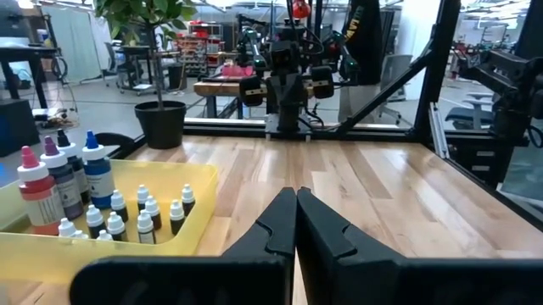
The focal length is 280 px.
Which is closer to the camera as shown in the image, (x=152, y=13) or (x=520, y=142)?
(x=152, y=13)

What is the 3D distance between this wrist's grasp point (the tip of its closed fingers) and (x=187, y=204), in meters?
0.312

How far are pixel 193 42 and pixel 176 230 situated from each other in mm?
4204

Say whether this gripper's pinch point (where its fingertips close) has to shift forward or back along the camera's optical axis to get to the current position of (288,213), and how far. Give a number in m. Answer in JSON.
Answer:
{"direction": "back", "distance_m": 0.028}

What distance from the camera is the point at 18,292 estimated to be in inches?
10.35

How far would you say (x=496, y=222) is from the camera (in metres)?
0.391

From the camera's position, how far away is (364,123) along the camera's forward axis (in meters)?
0.807

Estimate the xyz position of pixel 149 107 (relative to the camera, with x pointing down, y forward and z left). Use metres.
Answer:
(-0.120, 0.686, 0.311)

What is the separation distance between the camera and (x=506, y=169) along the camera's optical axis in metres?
0.734

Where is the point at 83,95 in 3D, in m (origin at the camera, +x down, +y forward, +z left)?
(-0.899, 4.086, 2.858)

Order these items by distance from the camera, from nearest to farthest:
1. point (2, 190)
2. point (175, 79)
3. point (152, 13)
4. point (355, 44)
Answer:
point (2, 190) → point (152, 13) → point (355, 44) → point (175, 79)

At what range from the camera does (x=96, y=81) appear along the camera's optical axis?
4.479 meters

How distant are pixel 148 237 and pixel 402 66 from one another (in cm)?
286.8

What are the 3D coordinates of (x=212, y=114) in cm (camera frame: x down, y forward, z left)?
(-23.9, 162.9, 36.3)

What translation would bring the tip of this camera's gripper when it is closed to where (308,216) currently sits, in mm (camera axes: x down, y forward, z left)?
(-1, -27, 0)

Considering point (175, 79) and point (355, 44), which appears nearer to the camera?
point (355, 44)

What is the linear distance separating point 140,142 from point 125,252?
1.500 ft

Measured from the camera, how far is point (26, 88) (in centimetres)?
330.3

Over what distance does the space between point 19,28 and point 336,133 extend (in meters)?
4.483

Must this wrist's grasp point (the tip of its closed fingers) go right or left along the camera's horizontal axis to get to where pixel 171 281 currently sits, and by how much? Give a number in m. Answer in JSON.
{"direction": "left", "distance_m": 0.023}

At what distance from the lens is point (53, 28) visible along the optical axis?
3.822 m

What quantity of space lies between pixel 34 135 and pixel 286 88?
10.871ft

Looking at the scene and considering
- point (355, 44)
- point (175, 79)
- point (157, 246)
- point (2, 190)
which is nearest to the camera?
point (157, 246)

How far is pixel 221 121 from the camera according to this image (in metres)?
0.830

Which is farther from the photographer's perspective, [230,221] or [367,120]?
[367,120]

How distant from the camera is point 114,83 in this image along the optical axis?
4624 mm

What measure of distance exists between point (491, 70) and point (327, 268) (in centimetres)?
91.4
